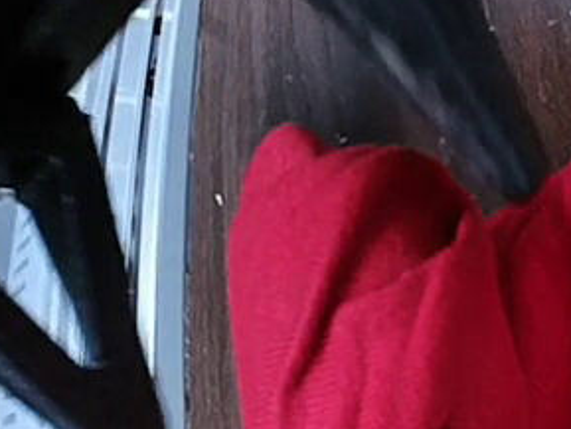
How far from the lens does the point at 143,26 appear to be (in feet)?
0.865

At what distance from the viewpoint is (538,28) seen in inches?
4.58

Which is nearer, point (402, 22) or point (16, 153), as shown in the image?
point (402, 22)

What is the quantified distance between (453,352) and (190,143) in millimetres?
146

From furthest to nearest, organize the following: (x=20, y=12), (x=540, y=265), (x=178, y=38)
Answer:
(x=178, y=38), (x=20, y=12), (x=540, y=265)

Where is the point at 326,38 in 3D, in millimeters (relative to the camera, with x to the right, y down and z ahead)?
(10, -44, 164)

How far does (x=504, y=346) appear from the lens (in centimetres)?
7.0

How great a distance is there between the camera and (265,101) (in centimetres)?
17.6

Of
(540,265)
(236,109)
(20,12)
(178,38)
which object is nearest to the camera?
(540,265)

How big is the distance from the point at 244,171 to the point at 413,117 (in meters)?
0.055

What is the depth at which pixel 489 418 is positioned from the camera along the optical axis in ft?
0.216

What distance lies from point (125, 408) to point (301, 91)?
9.0cm

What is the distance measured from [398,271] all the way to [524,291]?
0.064ft

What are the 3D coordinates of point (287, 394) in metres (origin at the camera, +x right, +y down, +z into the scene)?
(0.000, 0.020, 0.072)

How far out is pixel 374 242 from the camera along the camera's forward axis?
0.073 metres

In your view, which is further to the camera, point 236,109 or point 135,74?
point 135,74

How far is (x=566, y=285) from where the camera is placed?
0.263ft

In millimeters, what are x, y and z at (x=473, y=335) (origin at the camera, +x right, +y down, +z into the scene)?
(20, 13, 68)

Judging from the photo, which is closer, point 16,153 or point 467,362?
point 467,362

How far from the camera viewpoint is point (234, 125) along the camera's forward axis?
0.606 feet

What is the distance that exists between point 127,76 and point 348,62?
0.425ft

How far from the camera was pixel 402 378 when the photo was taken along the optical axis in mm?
66
